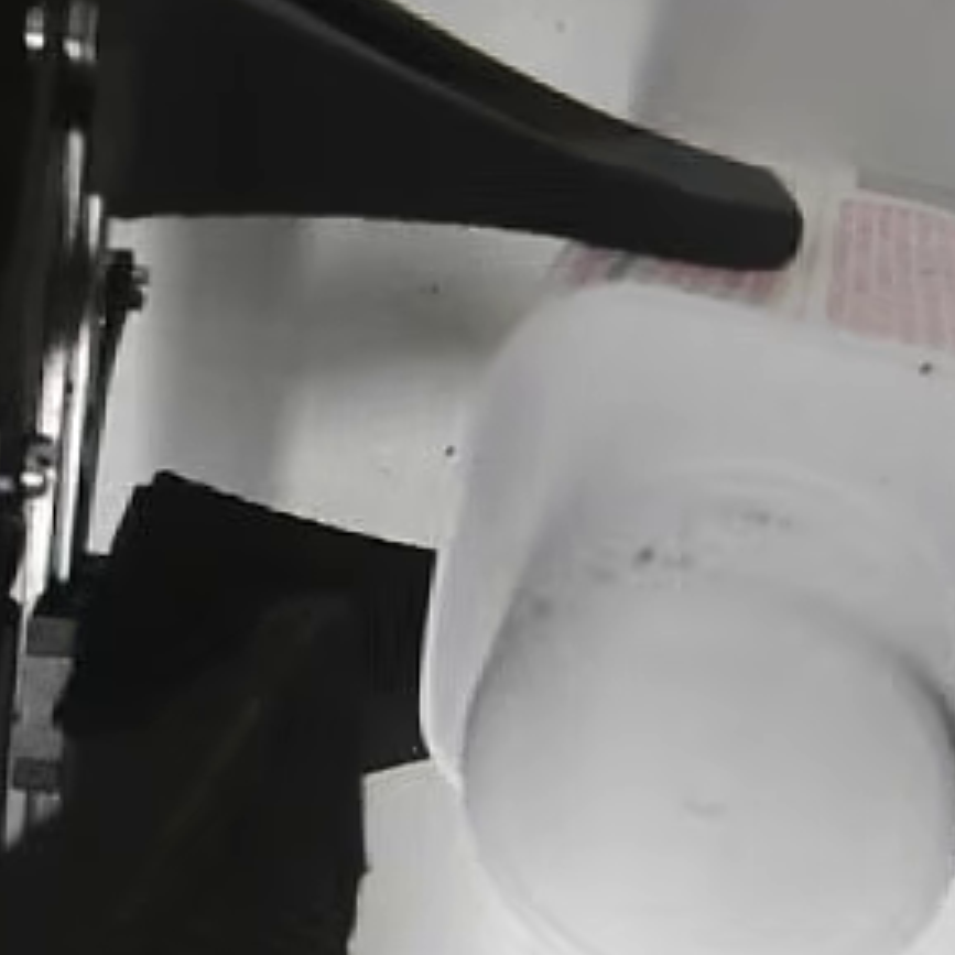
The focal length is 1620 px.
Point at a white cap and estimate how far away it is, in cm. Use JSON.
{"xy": [715, 774], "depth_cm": 11.9}
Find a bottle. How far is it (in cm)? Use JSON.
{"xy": [751, 497], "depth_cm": 12.9}
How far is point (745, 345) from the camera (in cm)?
14.0
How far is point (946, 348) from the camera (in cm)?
14.4
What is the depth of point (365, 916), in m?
0.297
